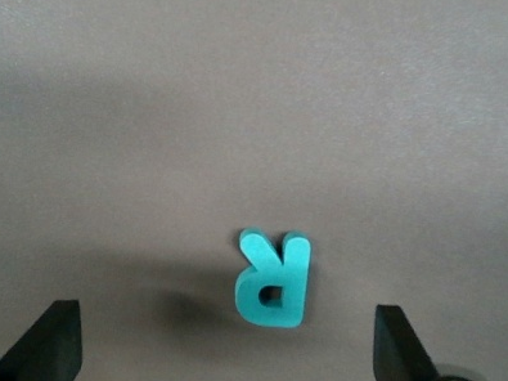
fingertip plane to the teal letter = 14 mm
the teal letter sideways correction = Right: 19 mm
